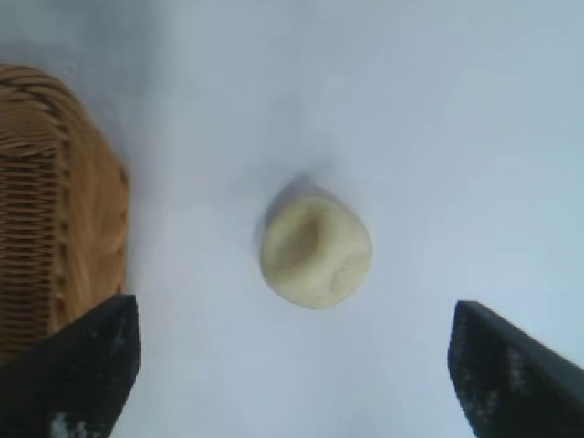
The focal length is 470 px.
farthest of the surface at x=74, y=353 and the surface at x=380, y=46 - The surface at x=380, y=46
line length the surface at x=211, y=161 to the surface at x=182, y=135 - 2 cm
camera depth of the surface at x=211, y=161 - 22 cm
the surface at x=132, y=153 depth value - 23 cm
estimated depth of the surface at x=349, y=144 - 22 cm
the surface at x=182, y=135 depth - 22 cm
distance camera to the surface at x=255, y=49 - 21 cm
